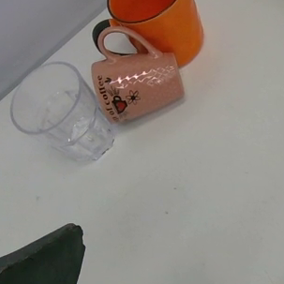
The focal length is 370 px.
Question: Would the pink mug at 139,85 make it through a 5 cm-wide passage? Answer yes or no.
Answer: no

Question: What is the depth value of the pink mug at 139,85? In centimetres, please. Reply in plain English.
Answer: The distance from the camera to the pink mug at 139,85 is 38.0 cm.

